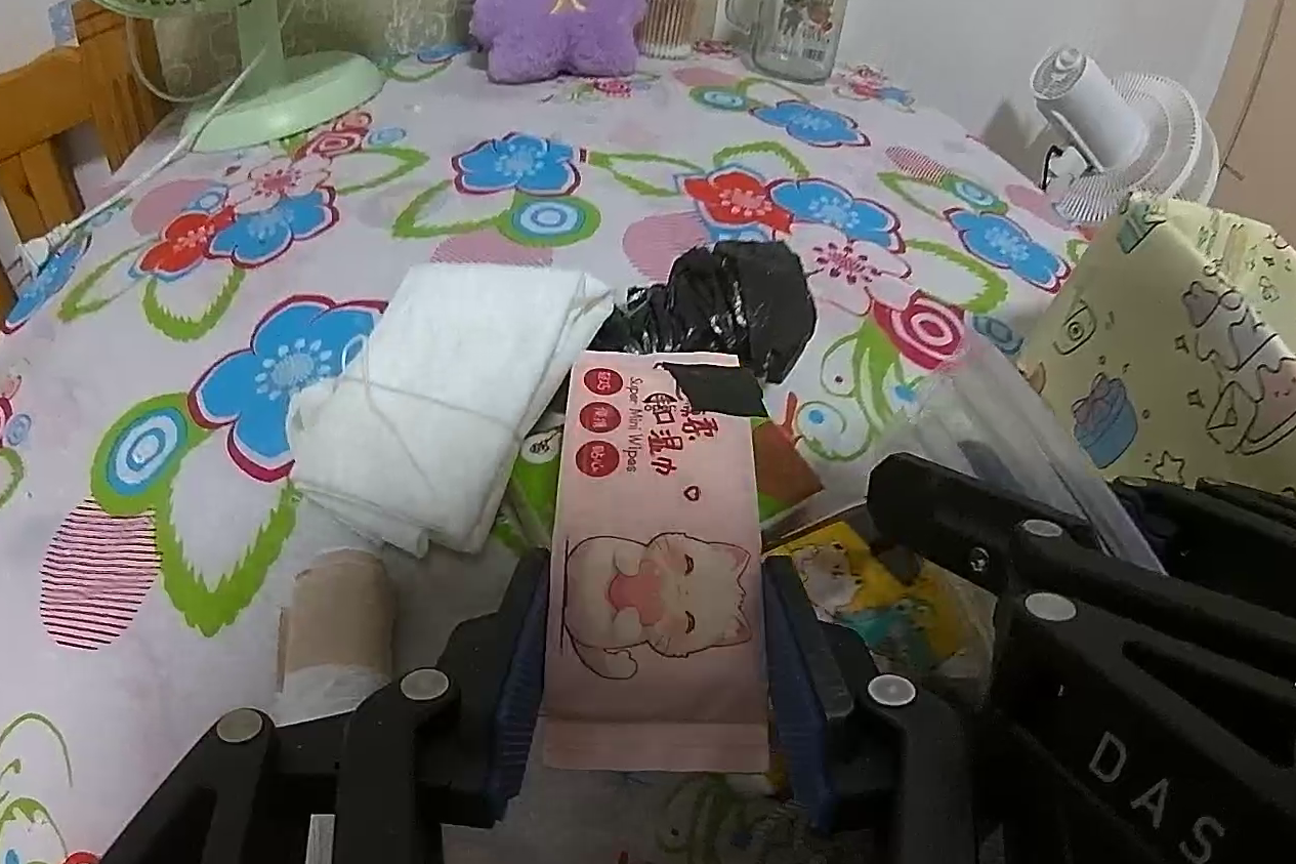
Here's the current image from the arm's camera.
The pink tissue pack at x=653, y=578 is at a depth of 11.1 cm.
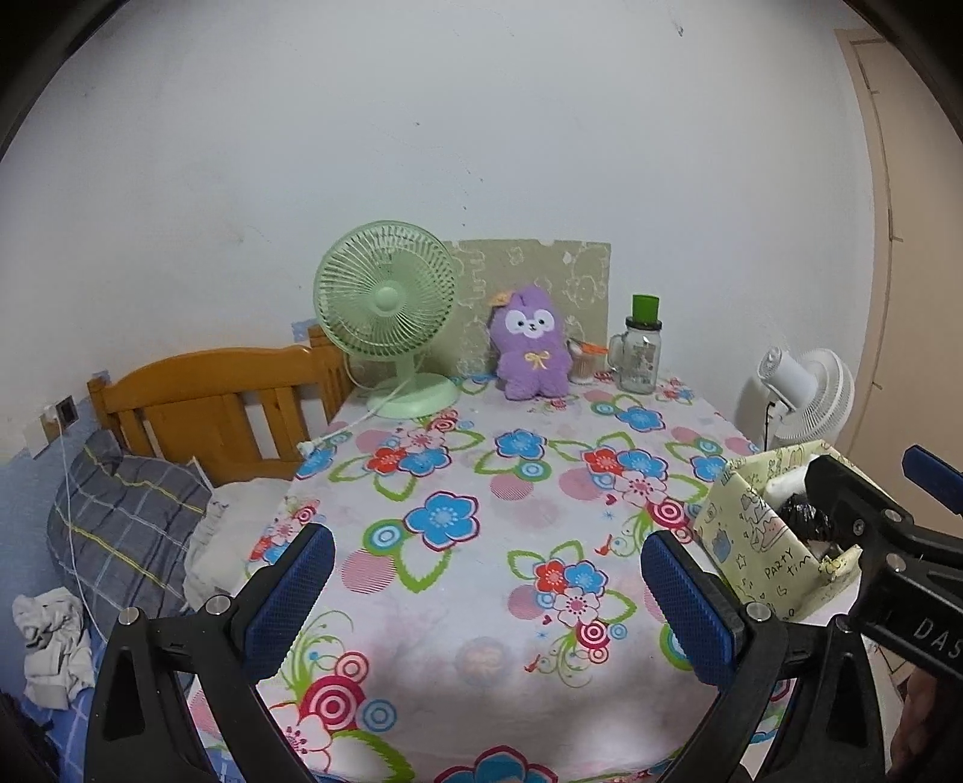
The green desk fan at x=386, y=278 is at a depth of 47.8 cm.
